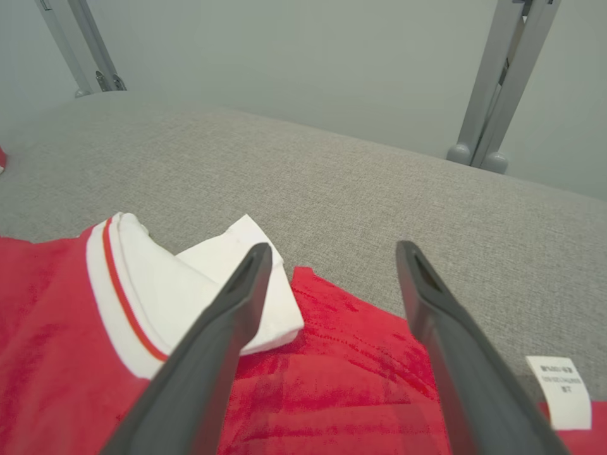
Is the spot at pixel (x=487, y=321) in excess of 9.7 centimetres from the lens? Yes or no? -> Yes
Is the spot at pixel (x=2, y=62) in excess of 30 centimetres from the lens? Yes or no? -> Yes
Is the spot at pixel (x=153, y=308) in excess of 40 centimetres from the lens? Yes or no? -> No
Is the spot at pixel (x=117, y=136) in excess of 70 centimetres from the lens? Yes or no? -> No
Is the spot at pixel (x=21, y=386) in excess of 6 centimetres from the lens? Yes or no? -> Yes
